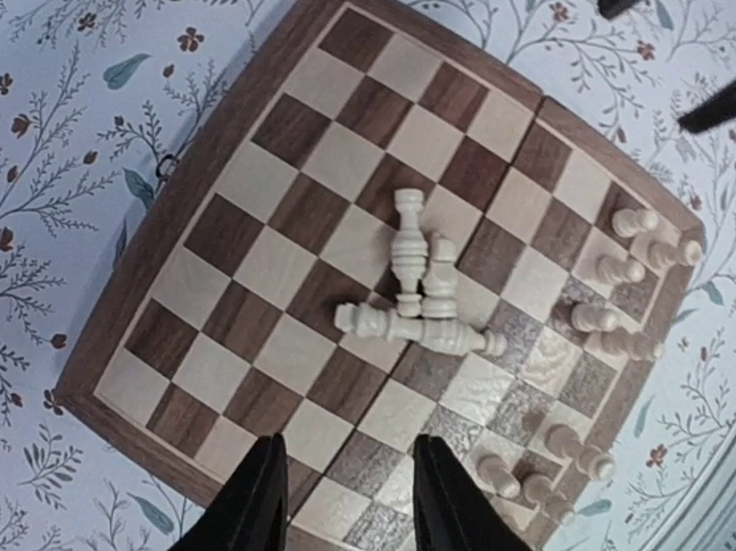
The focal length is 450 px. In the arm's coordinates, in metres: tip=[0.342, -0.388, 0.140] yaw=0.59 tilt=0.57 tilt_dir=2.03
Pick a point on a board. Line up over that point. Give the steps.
Board: at (212, 349)
Going straight down, the gripper lands at: (330, 363)
Error right in the picture ~ -0.057 m
Error up in the picture ~ 0.005 m
Picture right, in the arm's axes = (cos(yaw), sin(yaw)) = (cos(0.59), sin(0.59)) = (0.831, 0.556)
Picture up, in the arm's axes = (-sin(yaw), cos(yaw)) = (-0.556, 0.831)
Move = error right * picture right + error up * picture up = -0.057 * (0.831, 0.556) + 0.005 * (-0.556, 0.831) = (-0.050, -0.028) m
Goal = tip + move = (0.342, -0.388) + (-0.050, -0.028) = (0.292, -0.416) m
Length of the move = sqrt((-0.050)**2 + (-0.028)**2) = 0.057 m
Lined up already (within 0.02 m)? 0.057 >= 0.02, so no
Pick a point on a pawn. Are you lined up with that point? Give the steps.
Pawn: at (631, 223)
Going straight down, the gripper lands at: (330, 363)
Error right in the picture ~ 0.160 m
Error up in the picture ~ 0.067 m
Picture right, in the arm's axes = (cos(yaw), sin(yaw)) = (cos(0.59), sin(0.59)) = (0.831, 0.556)
Picture up, in the arm's axes = (-sin(yaw), cos(yaw)) = (-0.556, 0.831)
Move = error right * picture right + error up * picture up = 0.160 * (0.831, 0.556) + 0.067 * (-0.556, 0.831) = (0.096, 0.145) m
Goal = tip + move = (0.342, -0.388) + (0.096, 0.145) = (0.438, -0.243) m
Length of the move = sqrt(0.096**2 + 0.145**2) = 0.174 m
Lined up (within 0.02 m)? 0.174 >= 0.02, so no
